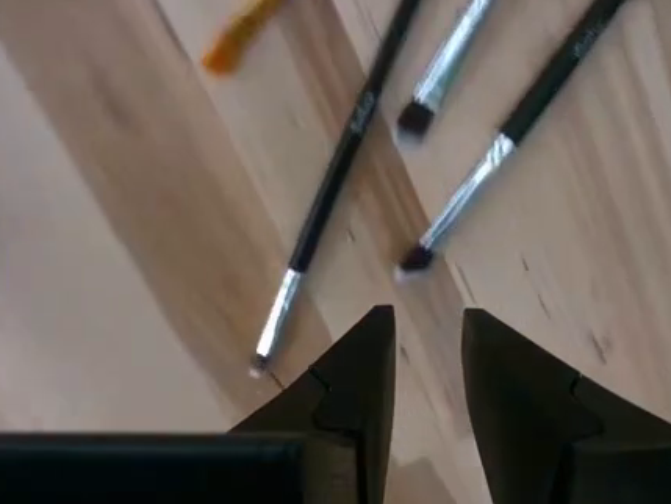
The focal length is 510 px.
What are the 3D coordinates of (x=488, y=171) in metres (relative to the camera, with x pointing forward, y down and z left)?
(0.155, -0.025, -0.048)

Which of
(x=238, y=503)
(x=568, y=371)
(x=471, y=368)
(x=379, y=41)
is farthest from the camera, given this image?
(x=379, y=41)

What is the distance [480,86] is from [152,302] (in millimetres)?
122

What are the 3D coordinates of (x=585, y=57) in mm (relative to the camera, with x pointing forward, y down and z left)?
(150, -61, -78)

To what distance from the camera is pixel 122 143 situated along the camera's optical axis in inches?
6.06

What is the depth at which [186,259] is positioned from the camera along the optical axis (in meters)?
0.162

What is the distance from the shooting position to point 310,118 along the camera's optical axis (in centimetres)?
15.3

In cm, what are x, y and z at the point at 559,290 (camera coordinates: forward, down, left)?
(16.7, 1.3, -7.7)

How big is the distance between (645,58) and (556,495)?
148 millimetres

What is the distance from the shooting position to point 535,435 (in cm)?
6.4

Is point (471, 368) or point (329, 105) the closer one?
point (471, 368)

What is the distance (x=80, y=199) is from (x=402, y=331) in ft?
0.351

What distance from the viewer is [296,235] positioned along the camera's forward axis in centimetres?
16.1

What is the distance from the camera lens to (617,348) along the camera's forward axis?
17.2 cm

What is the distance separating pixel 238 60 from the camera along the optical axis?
5.88 inches

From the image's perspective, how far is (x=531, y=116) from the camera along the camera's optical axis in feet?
0.490

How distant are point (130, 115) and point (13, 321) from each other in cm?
7.4

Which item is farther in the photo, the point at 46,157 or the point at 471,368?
the point at 46,157

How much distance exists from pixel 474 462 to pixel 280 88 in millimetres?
145

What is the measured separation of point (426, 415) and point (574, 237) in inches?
3.15

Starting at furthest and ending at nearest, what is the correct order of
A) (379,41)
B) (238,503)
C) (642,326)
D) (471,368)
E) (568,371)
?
(642,326), (379,41), (471,368), (568,371), (238,503)

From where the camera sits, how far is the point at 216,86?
0.151 metres

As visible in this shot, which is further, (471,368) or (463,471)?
(463,471)
